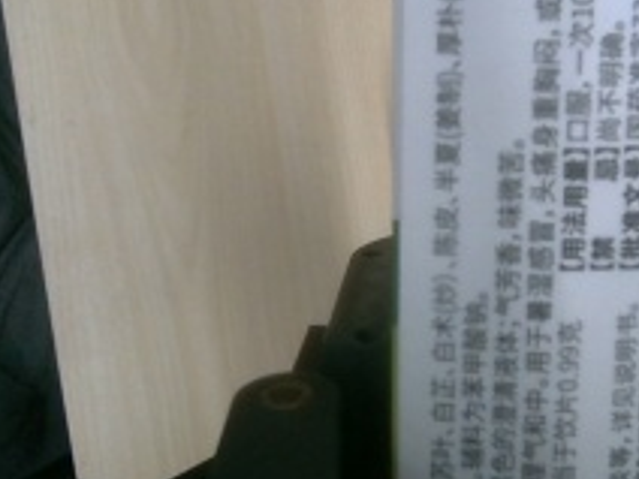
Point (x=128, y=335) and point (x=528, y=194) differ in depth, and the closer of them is point (x=528, y=194).
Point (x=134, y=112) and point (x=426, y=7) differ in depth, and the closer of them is point (x=426, y=7).
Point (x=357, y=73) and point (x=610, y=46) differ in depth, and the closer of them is point (x=610, y=46).
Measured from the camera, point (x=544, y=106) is 0.059m away.
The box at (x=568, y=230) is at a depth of 0.060m.
